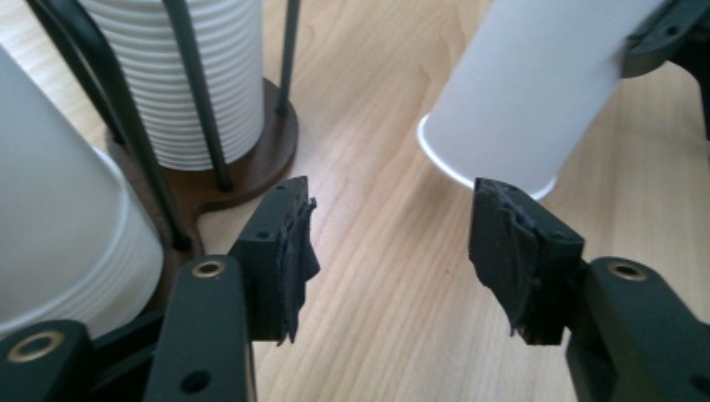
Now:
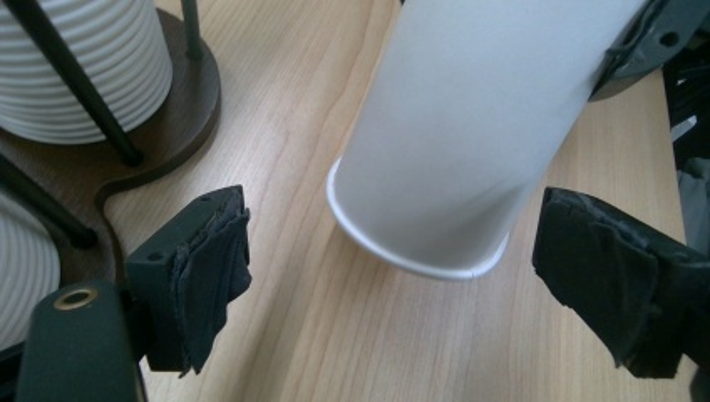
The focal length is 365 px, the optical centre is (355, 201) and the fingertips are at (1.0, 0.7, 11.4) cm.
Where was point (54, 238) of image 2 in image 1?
[161, 239]
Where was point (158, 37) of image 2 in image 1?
[259, 95]
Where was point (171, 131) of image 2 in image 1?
[256, 169]
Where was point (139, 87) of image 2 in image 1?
[240, 131]
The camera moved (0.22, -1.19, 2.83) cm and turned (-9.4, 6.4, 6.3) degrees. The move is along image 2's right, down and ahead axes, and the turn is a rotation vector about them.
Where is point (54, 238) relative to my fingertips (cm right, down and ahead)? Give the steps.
In image 1: (161, 239)
Lens distortion: small
Without the rotation = (161, 239) rotated by (9.4, -6.4, -6.3) degrees = (110, 204)
Disparity in x = 110 - 54 = 56 px
Pixels from centre = 110 - 355 = -245 px
Depth = (focal length * move right - pixels from centre * move ahead) / disparity = (365 * 0.22 - (-245) * 2.83) / 56 = (80.3 - (-693.35)) / 56 = 773.65 / 56 = 13.8 cm
Right of the camera = (x - centre x) * depth / focal length = (54 - 355) * 13.8 / 365 = -11.4 cm
Down from the camera = (y - centre y) * depth / focal length = (238 - 201) * 13.8 / 365 = 1.4 cm
From the fingertips = (right, down, depth) - fingertips = (-11.4, 1.4, 13.8) - (1.0, 0.7, 11.4) = (-12.4, 0.7, 2.4) cm
Between the fingers? no
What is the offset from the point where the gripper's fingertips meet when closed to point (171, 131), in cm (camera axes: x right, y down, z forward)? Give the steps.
In image 1: (256, 169)
Lens distortion: small
Without the rotation = (256, 169) rotated by (9.4, -6.4, -6.3) degrees = (201, 119)
Disparity in x = 201 - 171 = 30 px
Pixels from centre = 201 - 355 = -154 px
Depth = (focal length * move right - pixels from centre * move ahead) / disparity = (365 * 0.22 - (-154) * 2.83) / 30 = (80.3 - (-435.82)) / 30 = 516.12 / 30 = 17.2 cm
Right of the camera = (x - centre x) * depth / focal length = (171 - 355) * 17.2 / 365 = -8.7 cm
Down from the camera = (y - centre y) * depth / focal length = (131 - 201) * 17.2 / 365 = -3.3 cm
From the fingertips = (right, down, depth) - fingertips = (-8.7, -3.3, 17.2) - (1.0, 0.7, 11.4) = (-9.7, -4.0, 5.8) cm
Between the fingers? no
